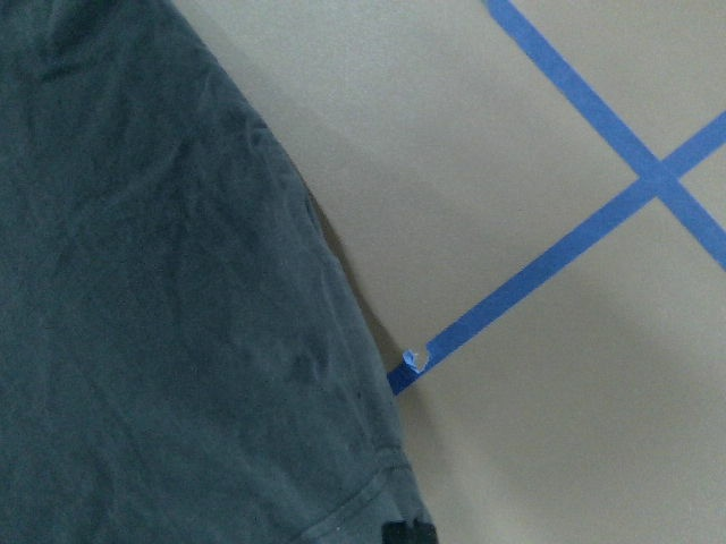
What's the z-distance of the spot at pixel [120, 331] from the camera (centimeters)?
26.3 centimeters
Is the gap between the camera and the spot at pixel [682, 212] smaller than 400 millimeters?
yes
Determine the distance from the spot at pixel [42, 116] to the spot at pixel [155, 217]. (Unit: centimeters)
9.0 centimeters
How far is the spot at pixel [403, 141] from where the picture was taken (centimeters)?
24.0 centimeters
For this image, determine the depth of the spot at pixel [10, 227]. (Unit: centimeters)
28.1 centimeters
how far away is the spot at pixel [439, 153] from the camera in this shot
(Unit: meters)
0.236 meters
